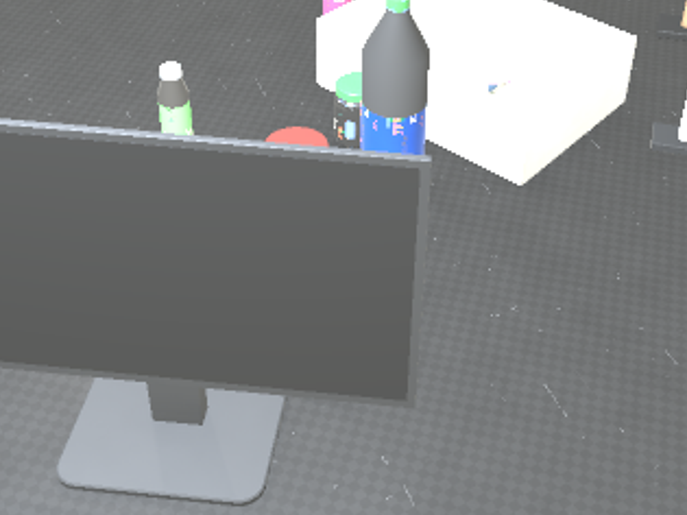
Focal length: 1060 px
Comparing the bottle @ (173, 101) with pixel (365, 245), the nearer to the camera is pixel (365, 245).
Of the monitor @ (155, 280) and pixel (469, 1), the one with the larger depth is pixel (469, 1).
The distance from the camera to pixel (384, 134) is 1.39 metres.
